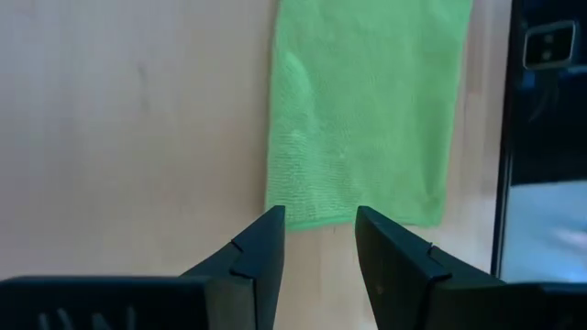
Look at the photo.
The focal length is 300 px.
Query: Given the gripper's current pointing direction, how far ahead of the fingertips is the pale olive-green towel at column 365, row 74? (in cm) Use a full sentence.
Result: Along the tool axis, the pale olive-green towel at column 365, row 74 sits beyond the tool tip by 14.9 cm.
Query: In the wrist image, what vertical offset does the pale olive-green towel at column 365, row 74 have from the end effector's pointing axis? (in cm) Use a full sentence.
Result: In the gripper's frame, the pale olive-green towel at column 365, row 74 sits relative to its pointing line, up or down, at 4.5 cm up.
Query: how far left-right is the pale olive-green towel at column 365, row 74 relative to the hand
(in cm) Use a full sentence.
Result: To line the gripper up with the pale olive-green towel at column 365, row 74, it needs to move 4.4 cm right.
